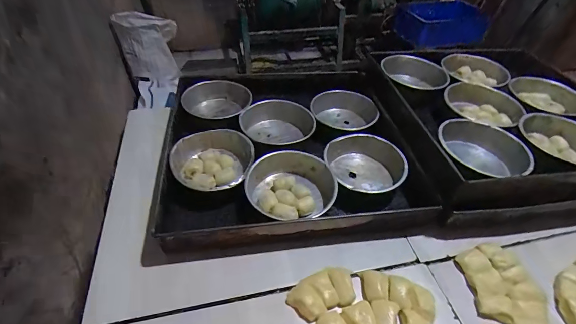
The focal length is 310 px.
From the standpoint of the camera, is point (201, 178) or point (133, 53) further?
point (133, 53)

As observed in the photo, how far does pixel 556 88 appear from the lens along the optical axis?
2.385ft

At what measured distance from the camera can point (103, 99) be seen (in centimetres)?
129.7

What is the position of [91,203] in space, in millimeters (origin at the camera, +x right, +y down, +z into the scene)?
(-736, 156, 1150)

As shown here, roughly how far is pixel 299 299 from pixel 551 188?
44.0 cm

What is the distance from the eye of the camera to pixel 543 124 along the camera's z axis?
0.636 meters

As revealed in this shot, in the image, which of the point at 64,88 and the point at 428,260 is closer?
the point at 428,260

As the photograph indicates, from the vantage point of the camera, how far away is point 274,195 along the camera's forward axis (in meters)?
0.555

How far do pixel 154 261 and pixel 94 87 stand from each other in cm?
109.0

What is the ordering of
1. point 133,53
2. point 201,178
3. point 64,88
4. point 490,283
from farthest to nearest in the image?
point 133,53
point 64,88
point 201,178
point 490,283

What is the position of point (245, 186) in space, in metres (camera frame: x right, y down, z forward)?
(-0.074, 0.043, 0.538)

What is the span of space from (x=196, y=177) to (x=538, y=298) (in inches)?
22.56

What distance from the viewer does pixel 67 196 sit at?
3.541 feet

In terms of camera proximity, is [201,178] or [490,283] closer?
[490,283]

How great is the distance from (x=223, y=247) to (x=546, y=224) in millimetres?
560

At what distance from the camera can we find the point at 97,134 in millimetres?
1316

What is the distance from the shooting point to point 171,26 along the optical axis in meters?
1.710

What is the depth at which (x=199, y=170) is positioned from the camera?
23.00 inches

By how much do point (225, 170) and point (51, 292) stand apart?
0.717m

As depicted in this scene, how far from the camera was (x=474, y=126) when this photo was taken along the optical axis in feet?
1.936

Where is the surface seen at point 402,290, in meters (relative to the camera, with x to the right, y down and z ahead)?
(0.163, 0.183, 0.439)

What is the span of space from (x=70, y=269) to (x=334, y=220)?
0.954 metres

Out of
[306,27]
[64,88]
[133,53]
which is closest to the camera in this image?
[64,88]
